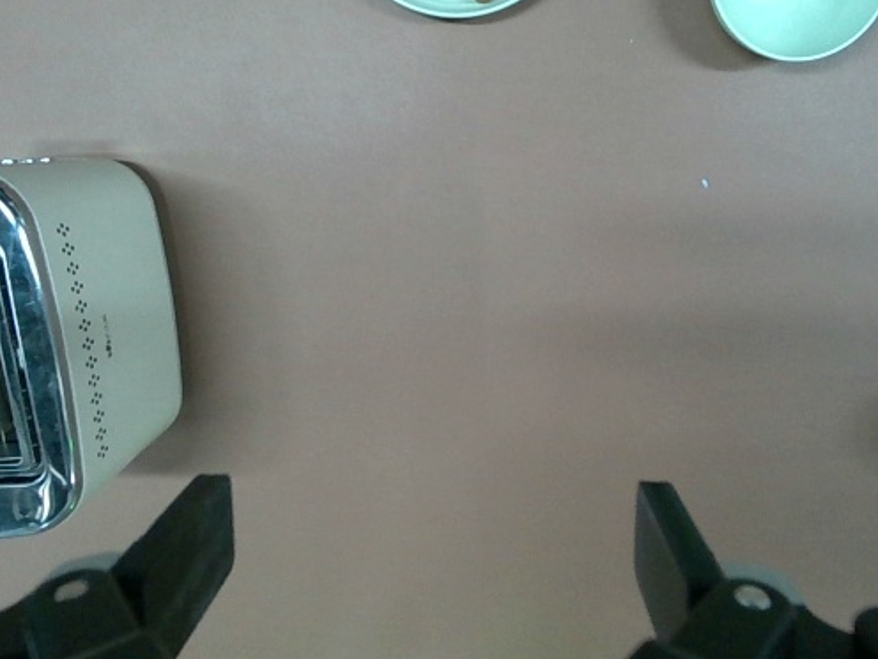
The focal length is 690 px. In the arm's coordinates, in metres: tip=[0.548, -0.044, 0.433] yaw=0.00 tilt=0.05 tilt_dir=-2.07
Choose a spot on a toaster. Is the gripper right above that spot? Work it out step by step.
Toaster: at (45, 367)
Spot straight below the gripper: (480, 262)
Gap right in the image ~ -0.278 m
Gap up in the image ~ -0.039 m
Image right, in the arm's axes = (cos(yaw), sin(yaw)) = (cos(0.00), sin(0.00)) = (1.000, 0.000)
Image up, in the arm's axes = (-sin(yaw), cos(yaw)) = (0.000, 1.000)
Move = gap right * image right + gap up * image up = -0.278 * (1.000, 0.000) + (-0.039) * (0.000, 1.000) = (-0.278, -0.039) m
Goal = tip + move = (0.548, -0.044) + (-0.278, -0.039) = (0.270, -0.083) m
Length of the move = sqrt((-0.278)**2 + (-0.039)**2) = 0.281 m
Lined up (within 0.02 m)? 0.281 >= 0.02, so no
